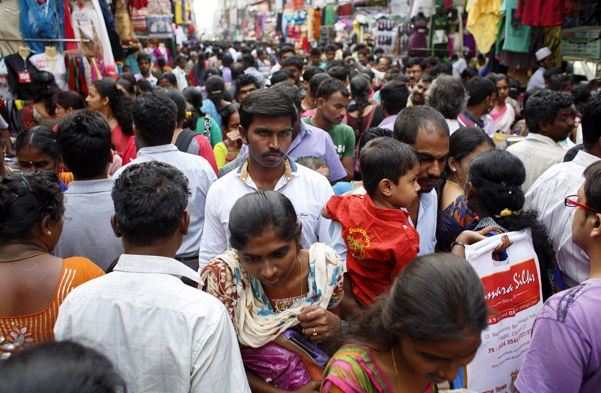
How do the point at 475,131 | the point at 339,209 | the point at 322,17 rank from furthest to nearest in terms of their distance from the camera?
the point at 322,17 → the point at 475,131 → the point at 339,209

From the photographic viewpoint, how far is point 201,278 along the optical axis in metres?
1.57

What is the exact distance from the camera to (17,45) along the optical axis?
5996 mm

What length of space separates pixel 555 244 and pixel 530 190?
1.34 feet

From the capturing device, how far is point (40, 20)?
233 inches

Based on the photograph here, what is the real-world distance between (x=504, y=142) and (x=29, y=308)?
15.4 ft

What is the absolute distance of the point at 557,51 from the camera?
7719 millimetres

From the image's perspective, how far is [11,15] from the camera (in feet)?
19.1

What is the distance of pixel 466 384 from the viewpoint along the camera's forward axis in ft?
5.43

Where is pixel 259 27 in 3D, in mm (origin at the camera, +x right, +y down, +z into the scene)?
(-4568, -18857, 43594)

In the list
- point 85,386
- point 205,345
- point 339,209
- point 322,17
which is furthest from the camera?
point 322,17

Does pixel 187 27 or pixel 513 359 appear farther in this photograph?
pixel 187 27

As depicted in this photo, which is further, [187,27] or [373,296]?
[187,27]

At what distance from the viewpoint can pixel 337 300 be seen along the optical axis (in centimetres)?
185

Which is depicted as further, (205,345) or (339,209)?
(339,209)

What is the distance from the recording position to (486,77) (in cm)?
635

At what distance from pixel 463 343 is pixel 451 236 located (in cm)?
145

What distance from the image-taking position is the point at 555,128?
11.8 feet

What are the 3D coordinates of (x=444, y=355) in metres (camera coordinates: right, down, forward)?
(0.40, 0.44, 1.09)

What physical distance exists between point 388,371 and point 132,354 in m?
0.85

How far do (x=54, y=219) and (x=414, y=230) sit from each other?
1.71m

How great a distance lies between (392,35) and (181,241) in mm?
13851

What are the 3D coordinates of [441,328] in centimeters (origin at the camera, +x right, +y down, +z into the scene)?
(38, 35, 104)
